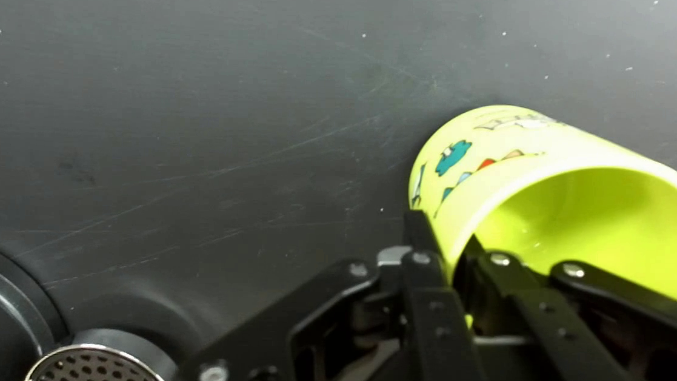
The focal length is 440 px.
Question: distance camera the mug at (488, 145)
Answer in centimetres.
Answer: 15.8

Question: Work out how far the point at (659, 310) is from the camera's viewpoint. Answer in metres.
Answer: 0.100

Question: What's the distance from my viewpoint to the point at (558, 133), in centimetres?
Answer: 15.1

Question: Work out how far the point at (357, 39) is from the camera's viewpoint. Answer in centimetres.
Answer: 20.7

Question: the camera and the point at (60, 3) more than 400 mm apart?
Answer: No.

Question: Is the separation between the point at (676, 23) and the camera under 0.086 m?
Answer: No.

